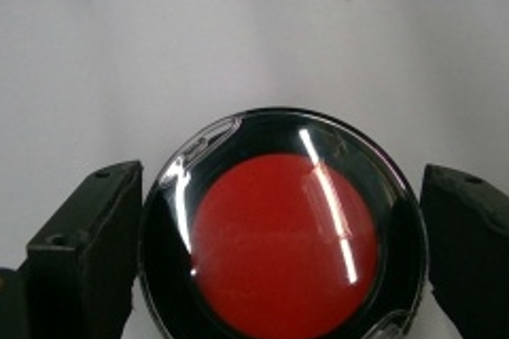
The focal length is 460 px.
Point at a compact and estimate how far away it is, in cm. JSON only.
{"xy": [283, 244], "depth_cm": 8.4}
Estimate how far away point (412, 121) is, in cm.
12.4
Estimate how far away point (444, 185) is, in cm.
8.8
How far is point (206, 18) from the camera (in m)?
0.134
